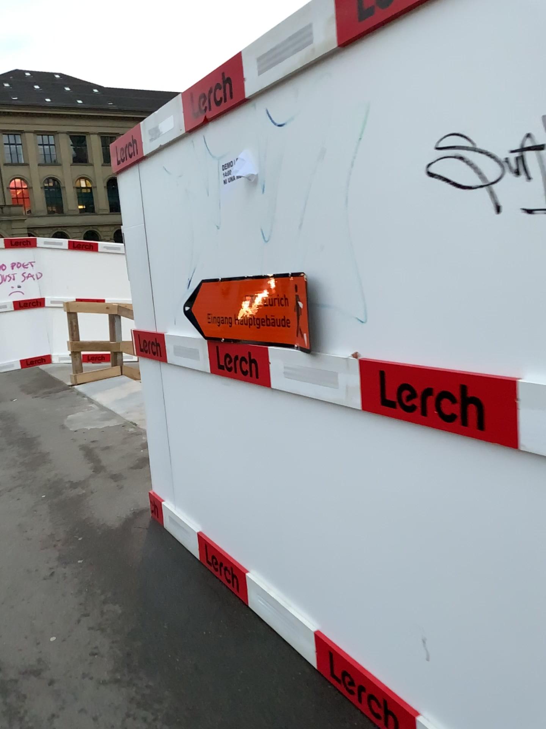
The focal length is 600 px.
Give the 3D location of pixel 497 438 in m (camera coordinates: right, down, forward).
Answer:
(0.48, 0.18, 1.29)

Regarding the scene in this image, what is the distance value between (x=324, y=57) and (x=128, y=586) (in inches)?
91.4

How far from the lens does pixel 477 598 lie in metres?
1.43

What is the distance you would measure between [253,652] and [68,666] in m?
0.68

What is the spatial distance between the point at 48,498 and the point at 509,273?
3493mm

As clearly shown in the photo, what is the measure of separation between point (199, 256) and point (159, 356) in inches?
28.1

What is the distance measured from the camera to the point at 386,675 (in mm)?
1793

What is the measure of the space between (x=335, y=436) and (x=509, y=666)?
747mm

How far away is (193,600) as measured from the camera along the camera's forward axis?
2594 mm

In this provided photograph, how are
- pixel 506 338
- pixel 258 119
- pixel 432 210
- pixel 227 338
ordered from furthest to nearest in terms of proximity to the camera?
pixel 227 338
pixel 258 119
pixel 432 210
pixel 506 338

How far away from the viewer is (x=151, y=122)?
267 cm

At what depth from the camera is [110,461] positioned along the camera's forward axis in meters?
4.54

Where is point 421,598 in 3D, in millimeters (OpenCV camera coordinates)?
(397, 642, 1606)

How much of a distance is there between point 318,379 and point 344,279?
1.08 ft

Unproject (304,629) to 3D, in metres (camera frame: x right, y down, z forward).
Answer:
(0.12, 0.98, 2.16)

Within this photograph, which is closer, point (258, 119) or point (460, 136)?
point (460, 136)

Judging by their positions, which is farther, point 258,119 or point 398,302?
point 258,119

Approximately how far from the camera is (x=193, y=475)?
296cm

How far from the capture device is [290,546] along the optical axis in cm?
222

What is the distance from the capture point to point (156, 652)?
2.24 metres

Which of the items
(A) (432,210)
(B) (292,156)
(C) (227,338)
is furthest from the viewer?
(C) (227,338)

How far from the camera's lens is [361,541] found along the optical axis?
71.3 inches

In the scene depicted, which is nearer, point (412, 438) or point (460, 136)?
point (460, 136)
